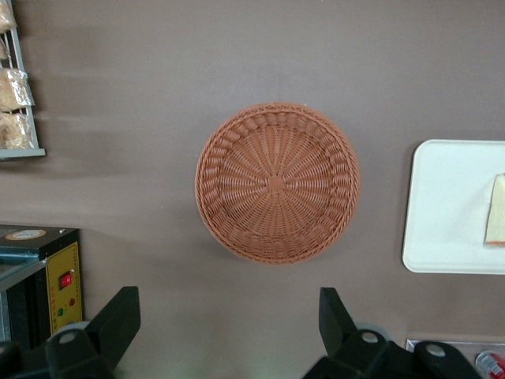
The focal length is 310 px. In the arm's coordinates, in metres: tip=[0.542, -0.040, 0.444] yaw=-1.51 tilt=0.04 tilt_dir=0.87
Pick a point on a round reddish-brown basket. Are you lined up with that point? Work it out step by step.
Round reddish-brown basket: pixel (278, 181)
Going straight down, the gripper lands at: (252, 189)
Error right in the picture ≈ 0.048 m
Error up in the picture ≈ 0.015 m
Picture right, in the arm's axes = (cos(yaw), sin(yaw)) = (cos(-1.51), sin(-1.51)) = (0.061, -0.998)
Picture up, in the arm's axes = (-sin(yaw), cos(yaw)) = (0.998, 0.061)
Move = error right × picture right + error up × picture up = 0.048 × (0.061, -0.998) + 0.015 × (0.998, 0.061) = (0.018, -0.047) m
Goal = tip + move = (0.542, -0.040) + (0.018, -0.047) = (0.560, -0.087) m
Distance to move = √(0.018² + (-0.047)²) = 0.050 m
Lined up (within 0.02 m)? 0.050 ≥ 0.02, so no
